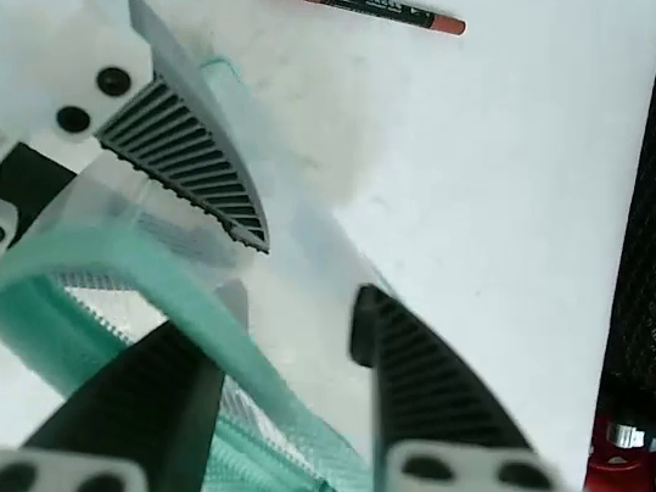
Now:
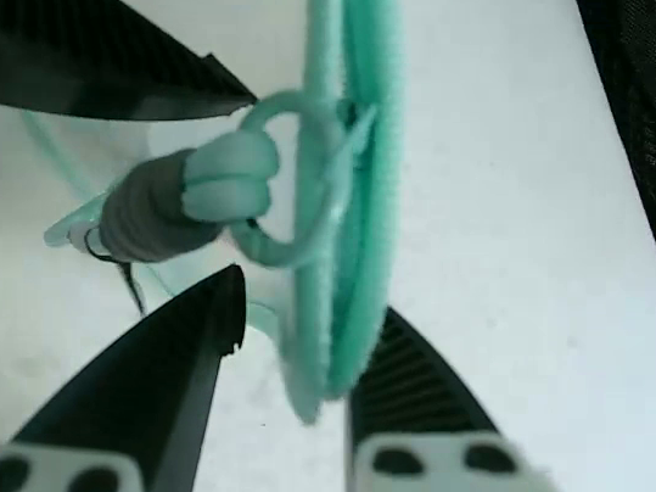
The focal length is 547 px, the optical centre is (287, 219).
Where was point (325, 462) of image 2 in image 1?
hidden
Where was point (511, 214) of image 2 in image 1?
[419, 285]
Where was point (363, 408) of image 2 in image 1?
on the gripper
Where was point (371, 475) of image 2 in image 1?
on the gripper
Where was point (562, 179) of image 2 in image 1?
[475, 270]
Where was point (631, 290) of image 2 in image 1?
[495, 380]
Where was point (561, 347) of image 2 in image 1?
hidden
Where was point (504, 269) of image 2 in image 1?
hidden
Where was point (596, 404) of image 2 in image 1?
hidden
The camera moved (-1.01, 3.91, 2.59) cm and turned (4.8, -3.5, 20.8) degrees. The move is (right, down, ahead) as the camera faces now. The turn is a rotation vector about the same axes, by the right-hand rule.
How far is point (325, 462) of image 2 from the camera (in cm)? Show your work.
In image 1: hidden, so can't triangulate
Depth: about 27.9 cm
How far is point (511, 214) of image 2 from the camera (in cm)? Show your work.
In image 1: (419, 285)
Lens distortion: small
With the camera's turn undone = (419, 285) rotated by (-4.8, 3.5, -20.8) degrees = (479, 274)
Disparity in y = 274 - 214 = 60 px
Pixels from centre = 274 - 219 = 55 px
Depth = (focal length * move down - pixels from centre * move ahead) / disparity = (547 * 3.91 - 55 * 2.59) / 60 = (2138.77 - 142.45) / 60 = 1996.32 / 60 = 33.3 cm
